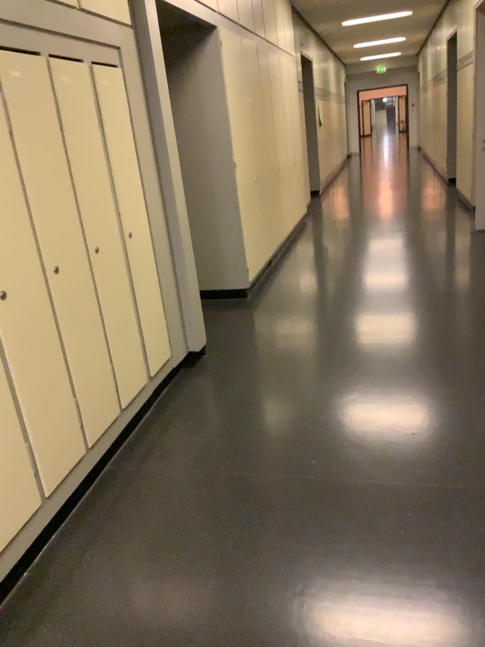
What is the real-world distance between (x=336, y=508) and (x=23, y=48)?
2065 mm

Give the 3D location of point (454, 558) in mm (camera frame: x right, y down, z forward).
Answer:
(695, 788, 1760)

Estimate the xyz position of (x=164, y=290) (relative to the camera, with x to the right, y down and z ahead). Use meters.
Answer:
(-0.45, -0.15, 3.13)

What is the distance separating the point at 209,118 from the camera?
4281mm

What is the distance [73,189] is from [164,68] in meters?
2.48

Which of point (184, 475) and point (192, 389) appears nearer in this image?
point (184, 475)

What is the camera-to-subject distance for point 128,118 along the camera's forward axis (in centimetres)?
278

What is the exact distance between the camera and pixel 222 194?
176 inches

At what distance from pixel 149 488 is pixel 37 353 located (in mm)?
759

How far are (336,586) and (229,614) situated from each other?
0.34 meters

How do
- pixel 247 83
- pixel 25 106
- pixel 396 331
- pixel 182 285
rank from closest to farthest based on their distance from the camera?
pixel 25 106, pixel 182 285, pixel 396 331, pixel 247 83

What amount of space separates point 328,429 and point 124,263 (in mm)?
1277

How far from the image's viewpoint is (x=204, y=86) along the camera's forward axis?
423 centimetres

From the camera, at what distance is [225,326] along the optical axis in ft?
13.5

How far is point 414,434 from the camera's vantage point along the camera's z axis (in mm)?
2439

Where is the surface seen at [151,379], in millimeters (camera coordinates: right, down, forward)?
(-493, 344, 2965)

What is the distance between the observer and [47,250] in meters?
2.06

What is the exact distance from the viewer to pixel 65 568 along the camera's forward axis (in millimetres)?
1919

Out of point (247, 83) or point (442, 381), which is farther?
point (247, 83)

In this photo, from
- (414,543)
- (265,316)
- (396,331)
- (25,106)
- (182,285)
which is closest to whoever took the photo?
(414,543)

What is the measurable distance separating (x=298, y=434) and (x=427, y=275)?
263 centimetres

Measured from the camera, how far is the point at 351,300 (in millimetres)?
4285

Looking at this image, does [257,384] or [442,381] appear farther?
[257,384]
